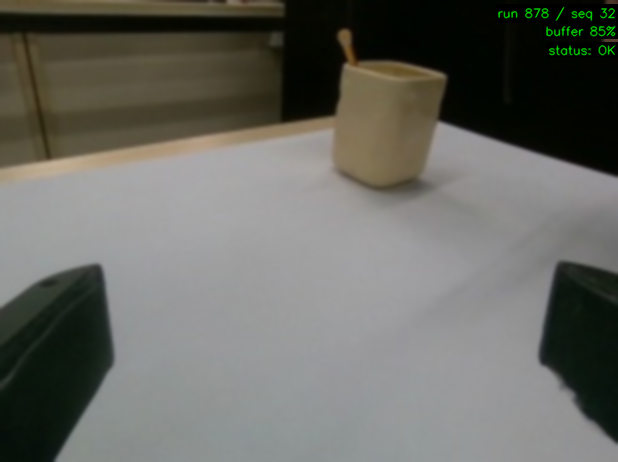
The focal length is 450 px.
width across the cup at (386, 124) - 10 centimeters
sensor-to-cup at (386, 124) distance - 42 centimeters
